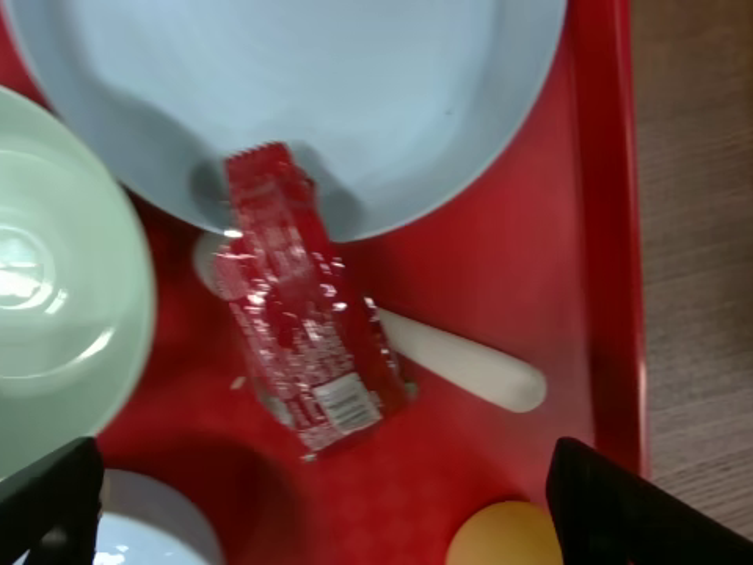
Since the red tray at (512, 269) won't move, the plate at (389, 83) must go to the right in the image to meet it.
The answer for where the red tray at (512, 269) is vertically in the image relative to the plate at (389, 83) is down.
